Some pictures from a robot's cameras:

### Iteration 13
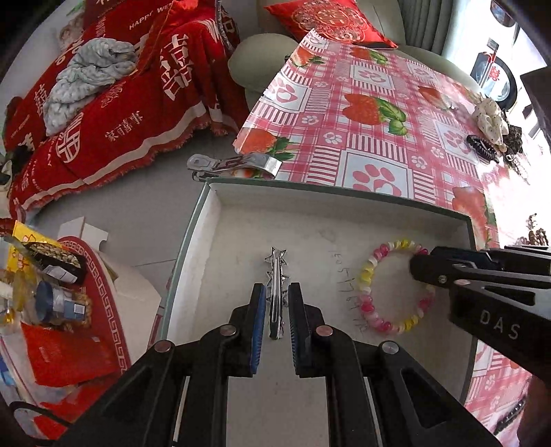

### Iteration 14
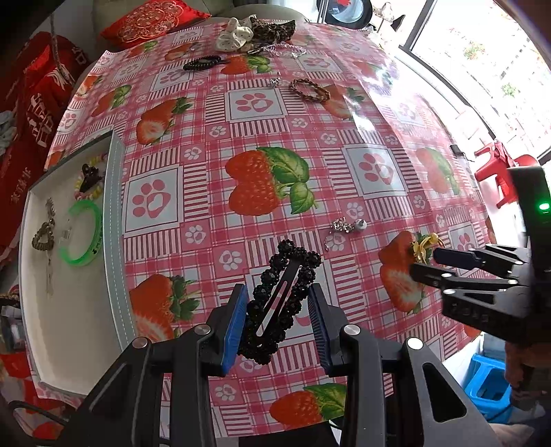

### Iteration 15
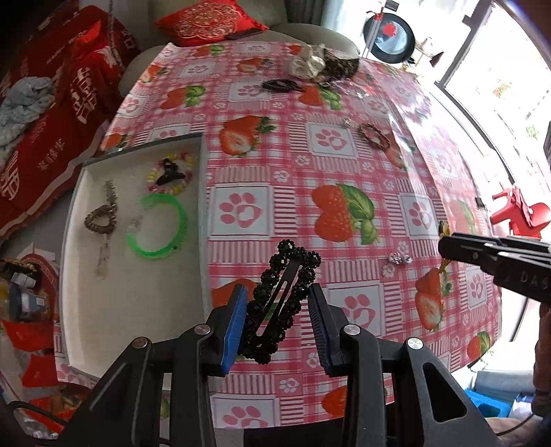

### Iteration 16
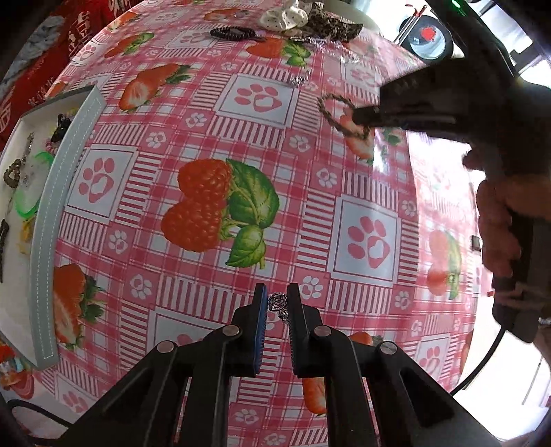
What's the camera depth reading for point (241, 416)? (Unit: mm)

Close to 128 mm.

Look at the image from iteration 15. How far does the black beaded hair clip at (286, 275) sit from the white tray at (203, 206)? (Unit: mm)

roughly 141 mm

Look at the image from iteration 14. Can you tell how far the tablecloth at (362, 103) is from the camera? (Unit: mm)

Depth: 259 mm.

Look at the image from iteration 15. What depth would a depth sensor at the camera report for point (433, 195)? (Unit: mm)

The camera is 280 mm from point (433, 195).

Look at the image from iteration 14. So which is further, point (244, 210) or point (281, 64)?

Point (281, 64) sits farther back.

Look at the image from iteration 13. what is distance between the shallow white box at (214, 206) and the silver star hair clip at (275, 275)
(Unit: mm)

It comes to 69 mm.

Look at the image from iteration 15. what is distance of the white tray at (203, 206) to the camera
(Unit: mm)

Roughly 219 mm from the viewpoint.

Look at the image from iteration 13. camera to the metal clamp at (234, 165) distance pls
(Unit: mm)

The depth is 195 mm.

